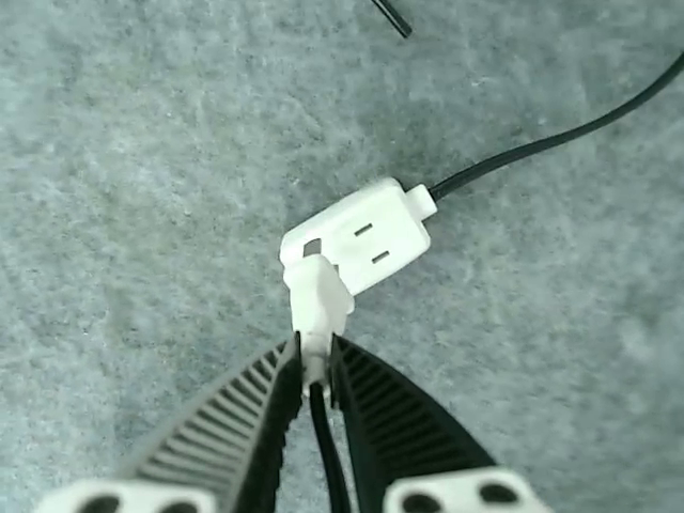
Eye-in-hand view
nearest pick (pixel (423, 269), the plug at pixel (316, 294)): plug at pixel (316, 294)
further back: pixel (170, 401) or the socket at pixel (358, 237): pixel (170, 401)
